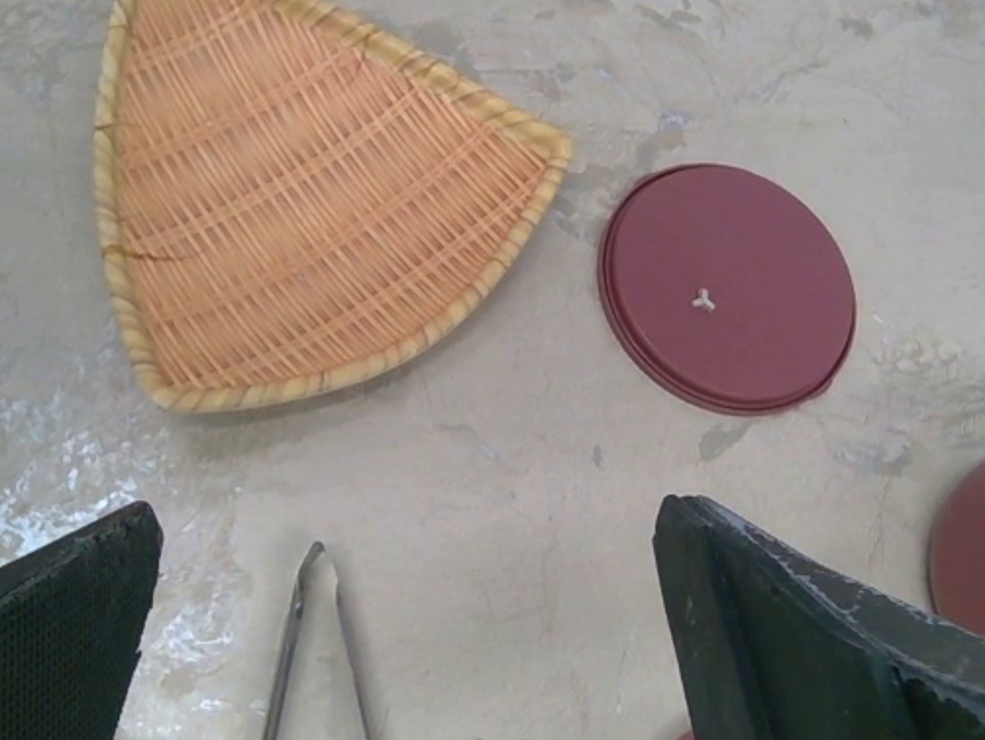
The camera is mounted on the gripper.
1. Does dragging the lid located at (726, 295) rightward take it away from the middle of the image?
Yes.
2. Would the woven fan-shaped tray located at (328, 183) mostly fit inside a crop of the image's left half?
Yes.
